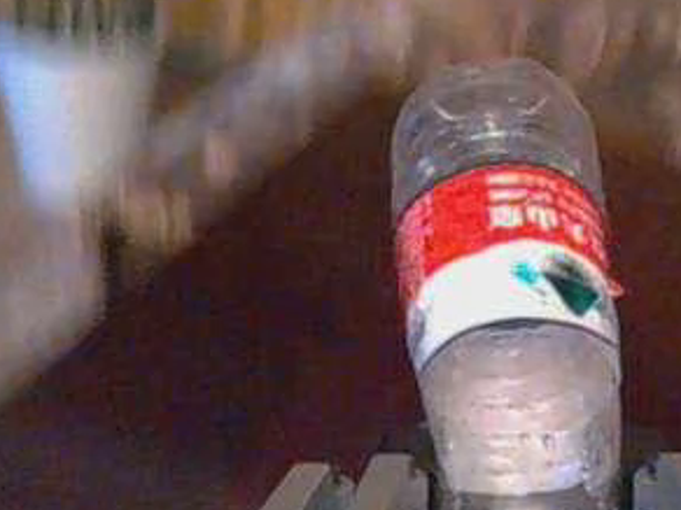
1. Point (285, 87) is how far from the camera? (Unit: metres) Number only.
1.01
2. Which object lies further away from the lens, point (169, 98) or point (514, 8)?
point (169, 98)
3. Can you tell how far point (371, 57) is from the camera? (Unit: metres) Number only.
1.13
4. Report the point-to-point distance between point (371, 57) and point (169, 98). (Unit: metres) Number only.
1.32
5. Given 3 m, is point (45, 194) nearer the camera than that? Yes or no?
yes
